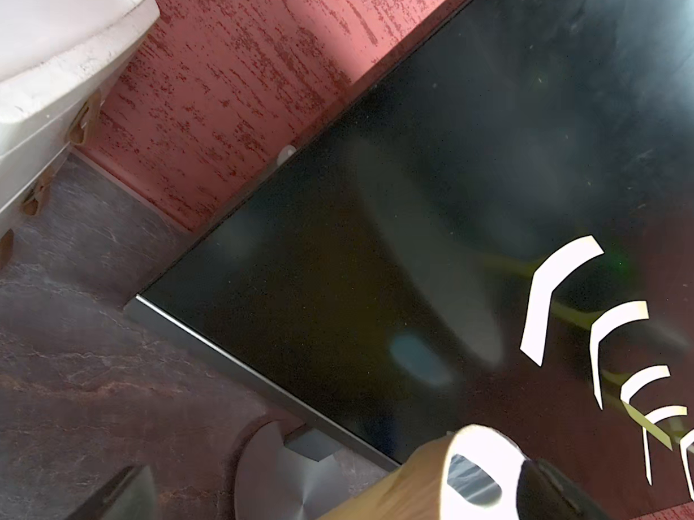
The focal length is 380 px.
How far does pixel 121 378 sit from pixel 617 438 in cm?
47.5

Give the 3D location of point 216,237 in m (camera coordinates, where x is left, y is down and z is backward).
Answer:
(0.064, -0.010, -0.184)

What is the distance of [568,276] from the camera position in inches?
8.70

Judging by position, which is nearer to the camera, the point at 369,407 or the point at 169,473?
the point at 369,407

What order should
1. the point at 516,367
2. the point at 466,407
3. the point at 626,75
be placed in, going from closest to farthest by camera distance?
1. the point at 626,75
2. the point at 516,367
3. the point at 466,407

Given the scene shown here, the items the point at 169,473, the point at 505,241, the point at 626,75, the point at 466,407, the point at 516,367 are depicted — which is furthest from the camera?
the point at 169,473

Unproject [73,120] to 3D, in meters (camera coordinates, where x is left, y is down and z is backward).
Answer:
(0.182, -0.087, -0.248)

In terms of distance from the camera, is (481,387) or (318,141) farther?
(481,387)

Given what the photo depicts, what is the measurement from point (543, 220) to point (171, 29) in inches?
18.85

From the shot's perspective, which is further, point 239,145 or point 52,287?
point 239,145

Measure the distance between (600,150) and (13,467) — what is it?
428mm

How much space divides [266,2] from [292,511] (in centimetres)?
56.0

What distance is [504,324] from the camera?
0.243 m

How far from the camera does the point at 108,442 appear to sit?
0.338m

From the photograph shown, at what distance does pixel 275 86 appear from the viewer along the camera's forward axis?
51.0cm

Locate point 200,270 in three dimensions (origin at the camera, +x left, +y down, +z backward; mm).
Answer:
(76, 5, -194)

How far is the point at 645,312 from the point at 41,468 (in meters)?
0.449

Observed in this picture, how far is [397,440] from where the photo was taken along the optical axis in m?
0.317

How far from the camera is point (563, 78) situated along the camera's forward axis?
157mm

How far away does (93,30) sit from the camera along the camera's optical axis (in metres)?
0.231

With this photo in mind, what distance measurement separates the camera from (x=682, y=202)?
19.8cm

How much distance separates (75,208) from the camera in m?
0.451

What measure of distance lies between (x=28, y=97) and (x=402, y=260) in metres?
0.183
